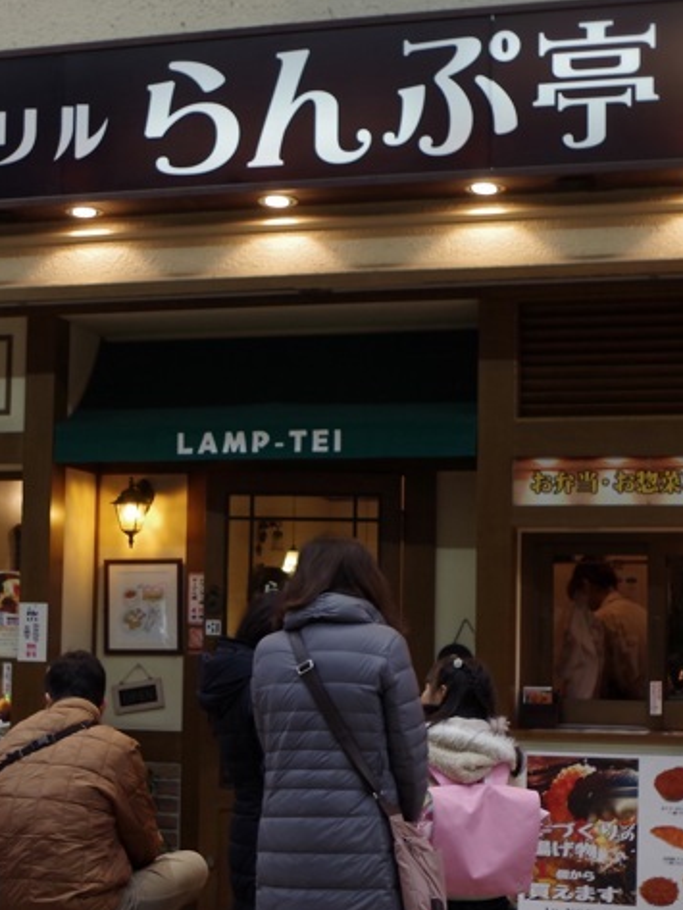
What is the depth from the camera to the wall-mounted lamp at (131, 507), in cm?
775.8
